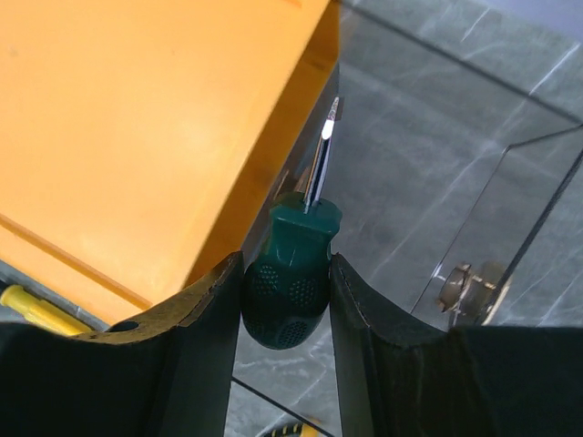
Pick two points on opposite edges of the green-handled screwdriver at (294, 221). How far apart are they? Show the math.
Physical size ≈ 2.5 cm
Edges: (270, 218), (339, 228)
Size in the image = √((339 - 270)² + (228 - 218)²) = 70 px
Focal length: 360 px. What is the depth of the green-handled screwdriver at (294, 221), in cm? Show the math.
Distance = focal length × physical size / size in the image = 360 × 2.5 / 70 = 12.9 cm
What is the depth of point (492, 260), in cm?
26.9
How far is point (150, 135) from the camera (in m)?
0.14
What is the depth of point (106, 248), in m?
0.15
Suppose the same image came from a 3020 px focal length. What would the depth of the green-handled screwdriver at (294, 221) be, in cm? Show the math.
Distance = focal length × physical size / size in the image = 3020 × 2.5 / 70 = 107.9 cm
